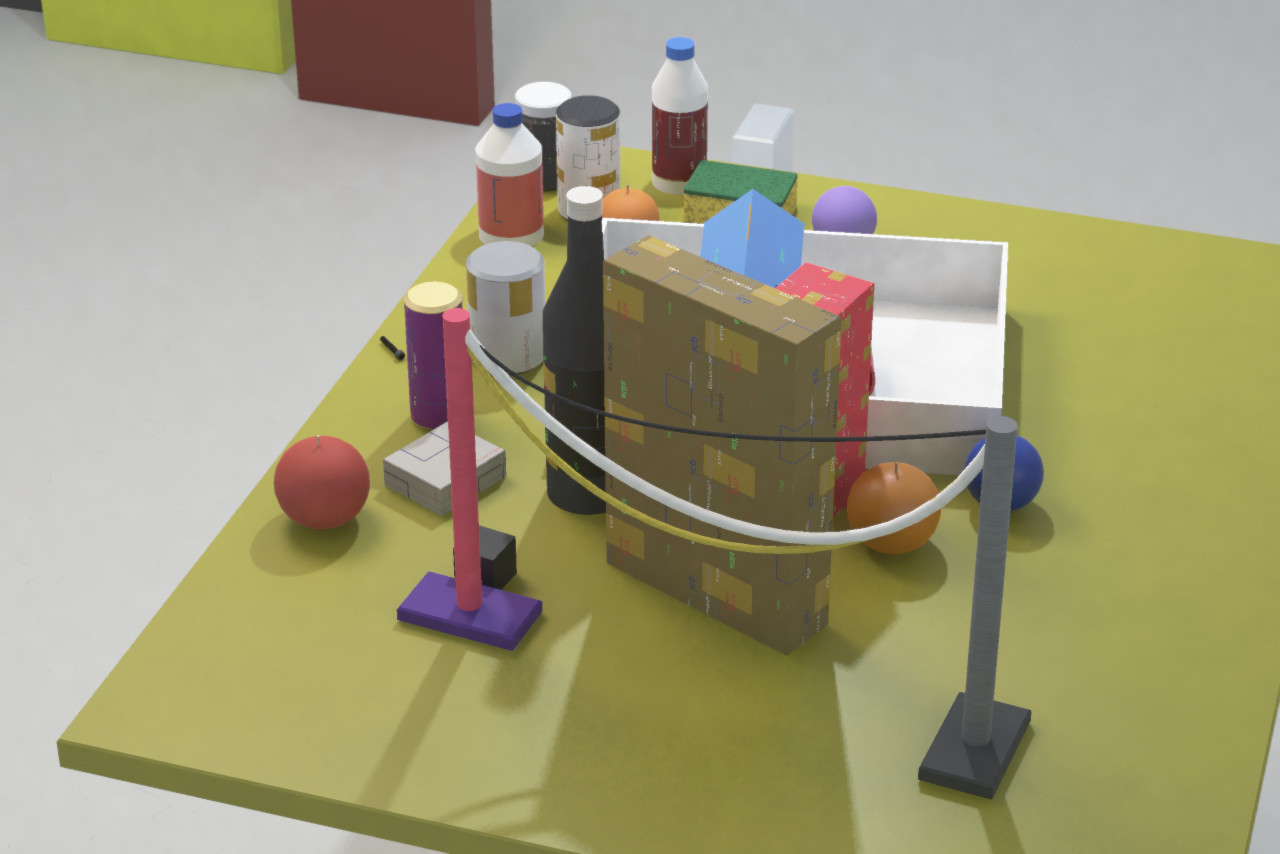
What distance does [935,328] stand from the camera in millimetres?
2694

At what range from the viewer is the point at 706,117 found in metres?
2.903

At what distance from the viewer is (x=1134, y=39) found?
16.700ft

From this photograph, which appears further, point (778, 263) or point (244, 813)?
point (244, 813)

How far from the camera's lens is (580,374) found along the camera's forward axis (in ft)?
7.729

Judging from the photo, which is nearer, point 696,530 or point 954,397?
point 696,530

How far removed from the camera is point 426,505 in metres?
2.444

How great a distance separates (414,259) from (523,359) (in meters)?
1.824

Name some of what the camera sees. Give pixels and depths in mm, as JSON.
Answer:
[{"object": "sponge", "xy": [731, 184], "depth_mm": 2865}, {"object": "can", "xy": [428, 350], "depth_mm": 2497}]

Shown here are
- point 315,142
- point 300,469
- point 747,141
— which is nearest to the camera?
point 300,469

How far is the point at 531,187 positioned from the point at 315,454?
1.728 feet

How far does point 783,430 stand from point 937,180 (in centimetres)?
254.7

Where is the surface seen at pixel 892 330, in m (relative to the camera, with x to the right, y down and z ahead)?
(0.247, -0.094, 2.691)

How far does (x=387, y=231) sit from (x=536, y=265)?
6.363ft

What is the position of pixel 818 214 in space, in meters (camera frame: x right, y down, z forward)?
(0.182, -0.216, 2.799)

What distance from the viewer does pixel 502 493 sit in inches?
97.03

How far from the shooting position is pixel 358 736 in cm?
218.2

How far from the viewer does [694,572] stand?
2300 millimetres
